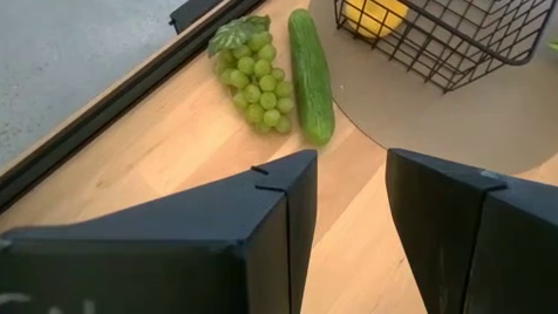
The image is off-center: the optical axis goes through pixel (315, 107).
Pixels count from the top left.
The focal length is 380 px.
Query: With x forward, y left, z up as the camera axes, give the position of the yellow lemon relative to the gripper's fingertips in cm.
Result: (34.4, -6.2, 11.9)
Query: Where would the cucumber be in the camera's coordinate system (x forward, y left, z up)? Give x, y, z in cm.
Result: (42.7, 0.8, 5.9)
